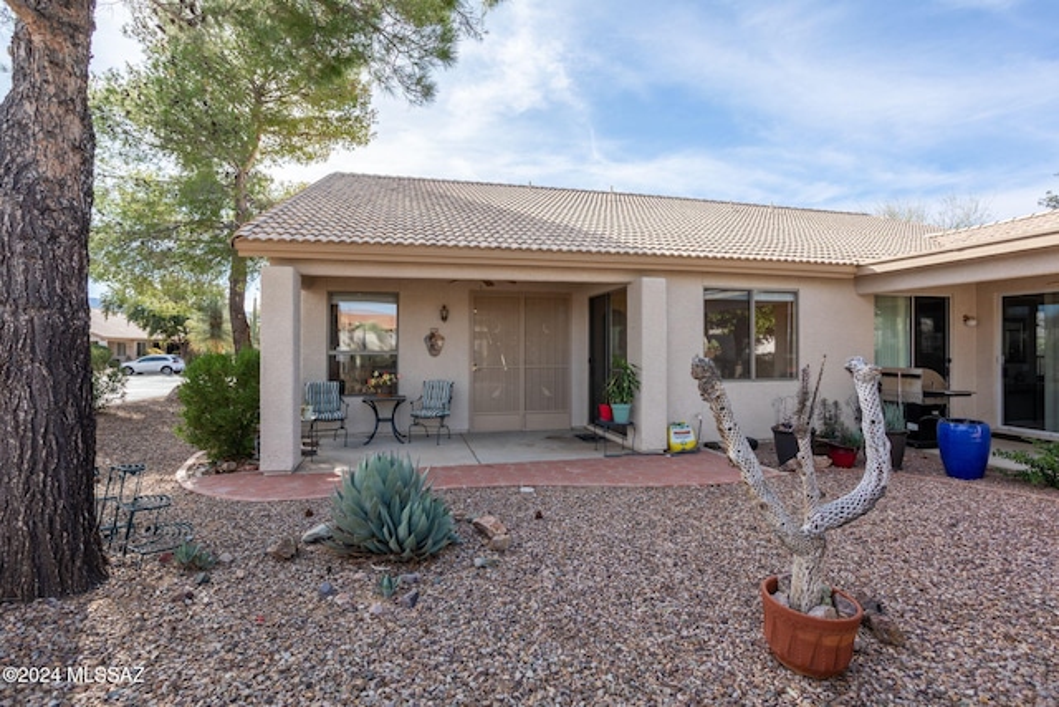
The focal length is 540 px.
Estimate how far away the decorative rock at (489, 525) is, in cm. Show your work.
Edges: (478, 517), (503, 537)
True size ≈ 26.4 cm
Apparent size = √((503 - 478)² + (537 - 517)²) = 32 px
Distance from the camera = focal length · true size / apparent size = 540 · 26.4 / 32 = 445.5 cm
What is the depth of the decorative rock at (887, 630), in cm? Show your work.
Edges: (872, 613), (899, 647)
True size ≈ 23.6 cm
Apparent size = √((899 - 872)² + (647 - 613)²) = 43 px
Distance from the camera = focal length · true size / apparent size = 540 · 23.6 / 43 = 296.4 cm
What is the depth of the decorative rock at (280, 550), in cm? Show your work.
Edges: (266, 548), (298, 548)
True size ≈ 23.4 cm
Apparent size = 298 - 266 = 32 px
Distance from the camera = focal length · true size / apparent size = 540 · 23.4 / 32 = 394.9 cm
